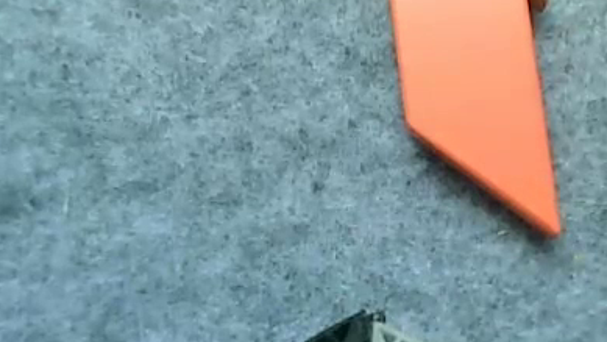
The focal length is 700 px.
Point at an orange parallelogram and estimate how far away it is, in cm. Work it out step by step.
Pixel: (467, 64)
Edges: (397, 66), (533, 46)
Size in the image = sqrt((533 - 397)^2 + (66 - 46)^2) = 137 px
True size ≈ 2.5 cm
Depth = focal length * true size / size in the image = 700 * 2.5 / 137 = 12.8 cm
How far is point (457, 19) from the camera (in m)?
0.129
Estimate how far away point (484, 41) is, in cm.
12.8
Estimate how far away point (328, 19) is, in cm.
13.8
